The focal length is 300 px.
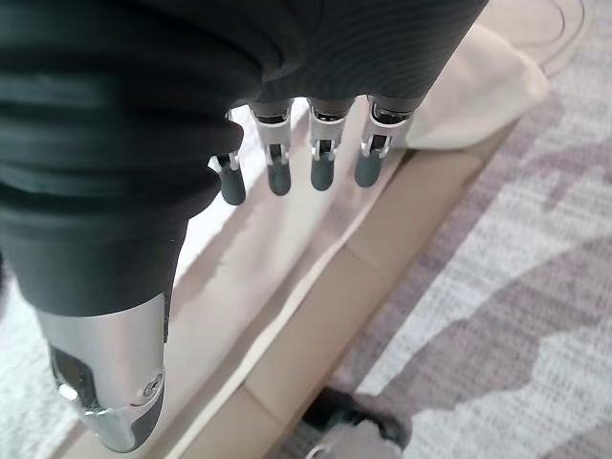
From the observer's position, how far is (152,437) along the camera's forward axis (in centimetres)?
34.1

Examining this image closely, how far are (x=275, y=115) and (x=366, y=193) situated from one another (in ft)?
0.97

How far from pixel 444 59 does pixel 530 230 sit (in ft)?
2.08

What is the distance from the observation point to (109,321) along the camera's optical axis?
0.06 metres

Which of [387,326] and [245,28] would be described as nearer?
[245,28]

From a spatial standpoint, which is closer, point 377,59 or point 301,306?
point 377,59

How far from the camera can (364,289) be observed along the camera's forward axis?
1.322ft

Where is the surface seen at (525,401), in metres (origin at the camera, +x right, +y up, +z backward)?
(0.374, -0.252, -0.487)

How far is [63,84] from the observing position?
0.128 ft

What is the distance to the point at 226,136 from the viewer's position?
2.70 inches

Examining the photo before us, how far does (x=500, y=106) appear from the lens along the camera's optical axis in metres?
0.42

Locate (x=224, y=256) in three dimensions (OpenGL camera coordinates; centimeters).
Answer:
(-6.6, -1.2, -29.1)

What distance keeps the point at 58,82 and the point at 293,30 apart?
0.04 metres

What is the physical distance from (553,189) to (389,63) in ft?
2.28

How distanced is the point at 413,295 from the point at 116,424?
23.44 inches

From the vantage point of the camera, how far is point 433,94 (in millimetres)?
371

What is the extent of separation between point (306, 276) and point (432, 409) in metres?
0.35

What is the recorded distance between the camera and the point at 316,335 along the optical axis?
39.5cm

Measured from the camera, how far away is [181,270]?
26.7cm

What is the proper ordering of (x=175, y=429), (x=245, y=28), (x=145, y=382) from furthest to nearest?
(x=175, y=429) > (x=145, y=382) > (x=245, y=28)

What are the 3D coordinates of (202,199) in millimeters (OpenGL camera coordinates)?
(-20, 10, -68)

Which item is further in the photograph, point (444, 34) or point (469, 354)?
point (469, 354)

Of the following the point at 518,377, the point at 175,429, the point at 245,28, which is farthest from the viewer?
the point at 518,377
